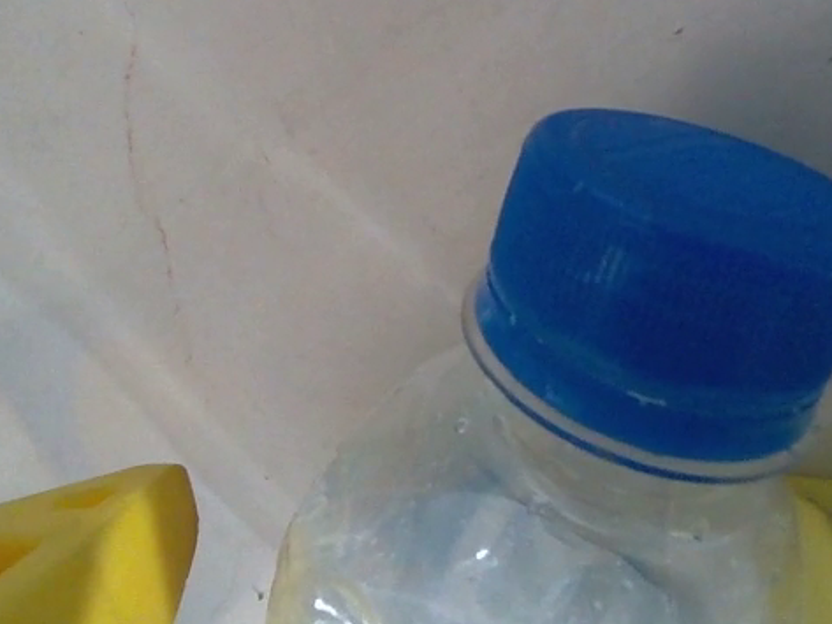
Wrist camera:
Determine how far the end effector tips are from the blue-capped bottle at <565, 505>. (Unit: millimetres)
20

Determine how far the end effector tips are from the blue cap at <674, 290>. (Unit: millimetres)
46

